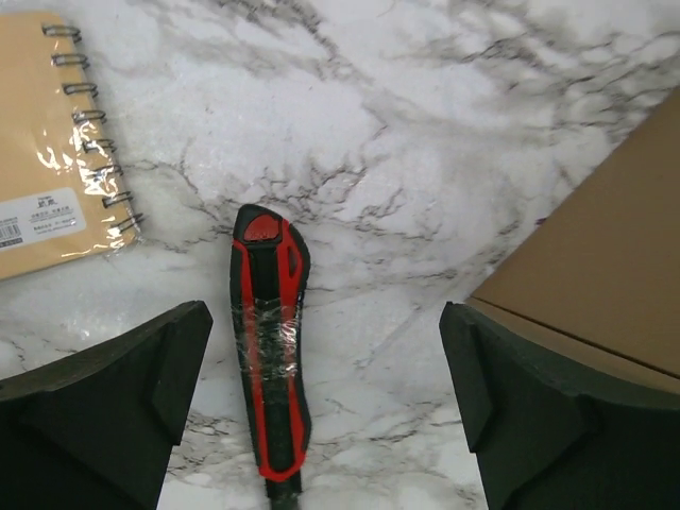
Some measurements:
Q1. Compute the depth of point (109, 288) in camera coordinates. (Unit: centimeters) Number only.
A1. 20.6

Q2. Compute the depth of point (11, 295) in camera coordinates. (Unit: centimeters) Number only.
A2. 19.6

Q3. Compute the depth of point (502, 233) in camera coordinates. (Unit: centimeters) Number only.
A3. 25.5

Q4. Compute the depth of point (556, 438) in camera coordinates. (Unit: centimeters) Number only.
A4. 7.4

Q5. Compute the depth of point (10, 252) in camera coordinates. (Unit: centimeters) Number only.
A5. 18.2

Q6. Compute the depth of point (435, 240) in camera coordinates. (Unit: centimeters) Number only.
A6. 24.5

